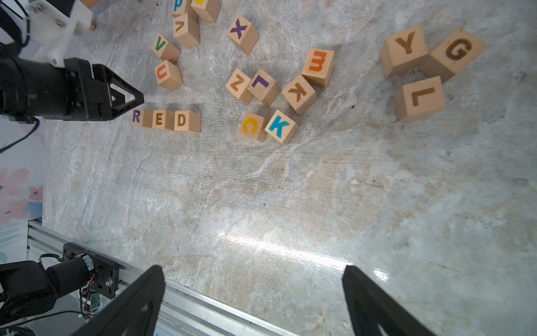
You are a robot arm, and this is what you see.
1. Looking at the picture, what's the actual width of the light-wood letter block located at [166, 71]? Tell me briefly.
That'd be about 4.0 cm.
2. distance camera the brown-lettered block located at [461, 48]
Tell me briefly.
Roughly 17.2 cm from the viewpoint.
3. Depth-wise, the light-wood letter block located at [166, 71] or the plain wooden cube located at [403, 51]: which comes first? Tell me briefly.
The plain wooden cube is nearer.
